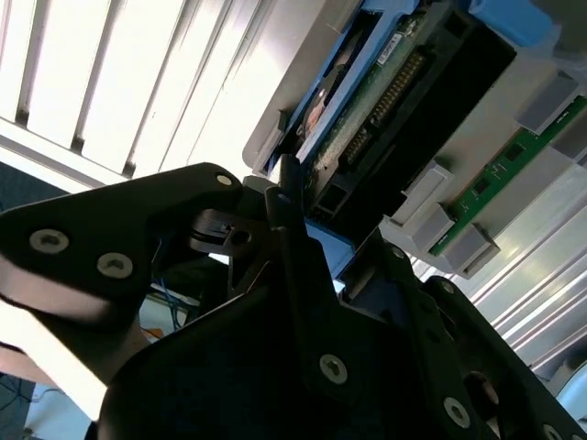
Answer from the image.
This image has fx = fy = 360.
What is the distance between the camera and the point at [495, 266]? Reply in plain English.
Roughly 0.313 m from the viewpoint.
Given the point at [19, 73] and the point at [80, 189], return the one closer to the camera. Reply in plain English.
The point at [19, 73], by the look of it.
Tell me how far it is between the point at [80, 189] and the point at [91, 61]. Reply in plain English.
roughly 0.100 m
